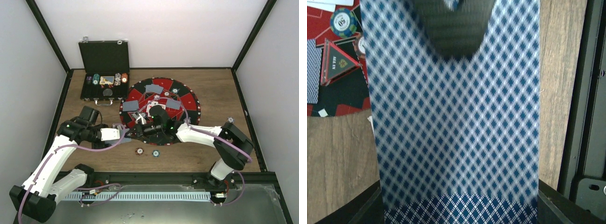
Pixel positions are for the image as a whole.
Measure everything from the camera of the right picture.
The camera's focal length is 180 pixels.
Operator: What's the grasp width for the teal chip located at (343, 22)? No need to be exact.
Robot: I'd say 4 cm.
